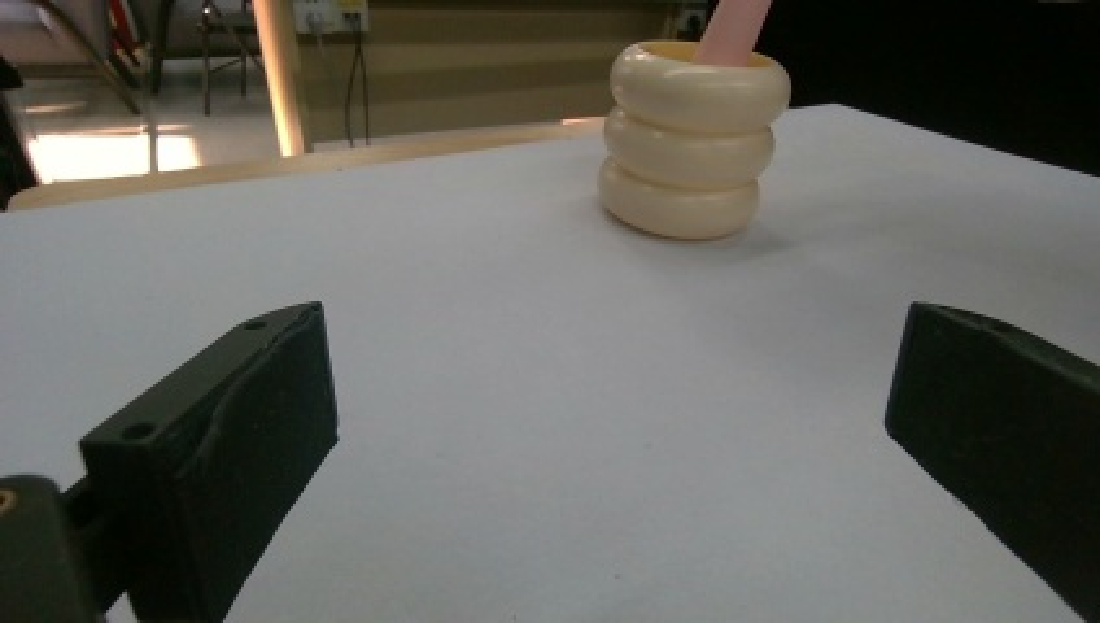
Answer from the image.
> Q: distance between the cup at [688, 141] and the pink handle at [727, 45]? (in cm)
6.3cm
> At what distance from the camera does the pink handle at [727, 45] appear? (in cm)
31.5cm
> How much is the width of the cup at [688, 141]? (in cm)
9.6cm
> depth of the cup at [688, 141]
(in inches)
12.1in
